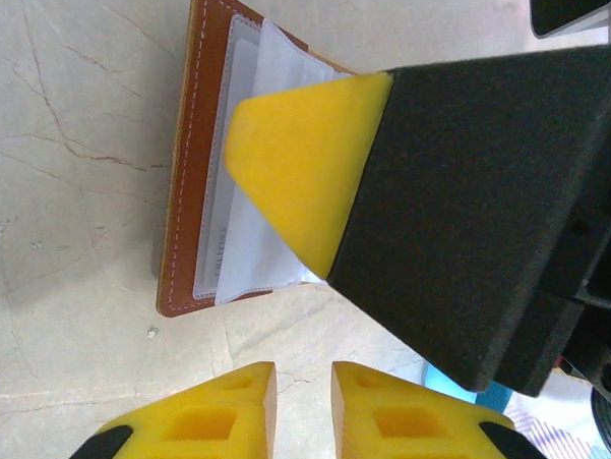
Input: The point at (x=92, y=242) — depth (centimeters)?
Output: 12.5cm
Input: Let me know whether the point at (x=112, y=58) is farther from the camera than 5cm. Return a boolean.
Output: true
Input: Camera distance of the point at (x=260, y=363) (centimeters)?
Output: 8.7cm
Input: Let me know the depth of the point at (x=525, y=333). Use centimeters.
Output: 7.2cm
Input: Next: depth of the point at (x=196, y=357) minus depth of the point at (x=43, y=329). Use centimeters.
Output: 4.2cm
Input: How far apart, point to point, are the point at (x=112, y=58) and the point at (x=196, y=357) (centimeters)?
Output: 11.3cm
